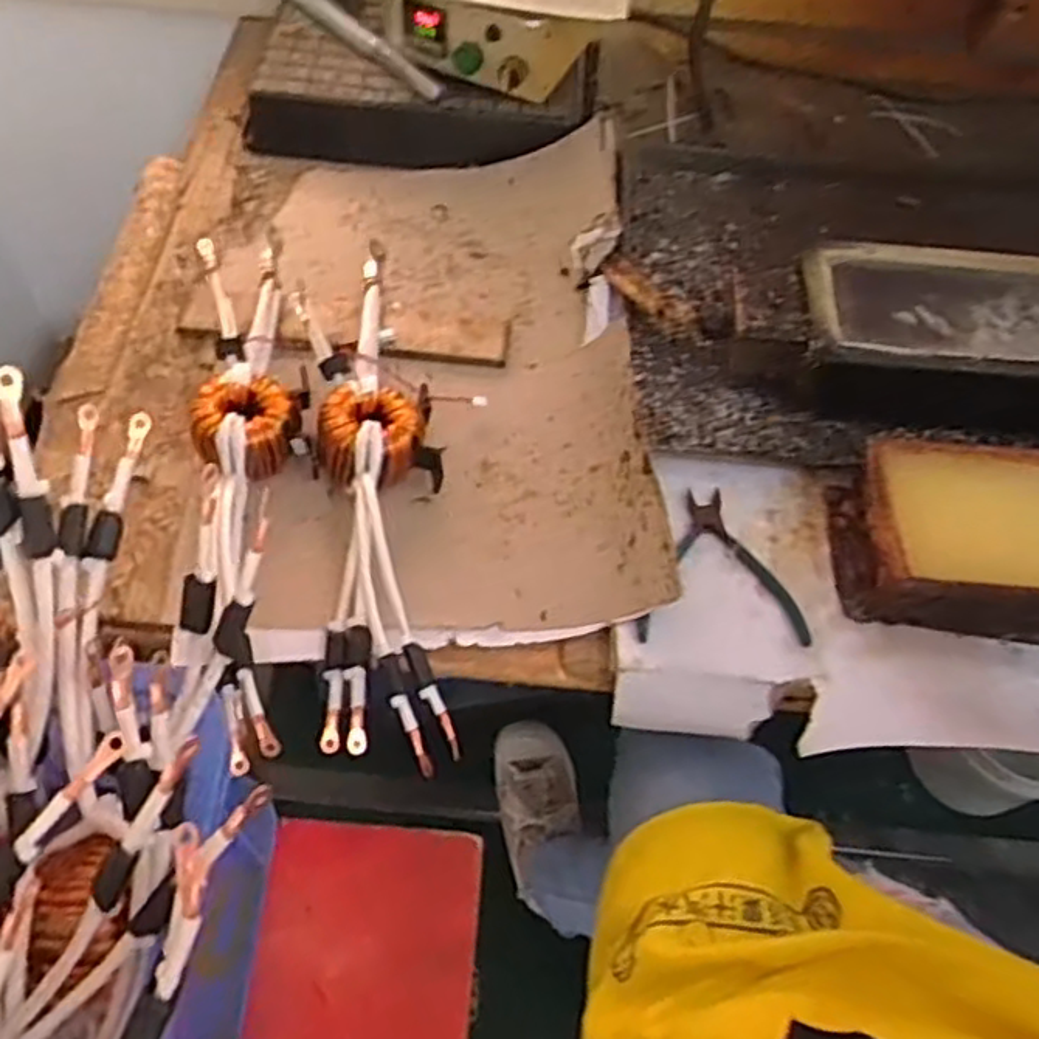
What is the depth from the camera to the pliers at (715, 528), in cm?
71.1
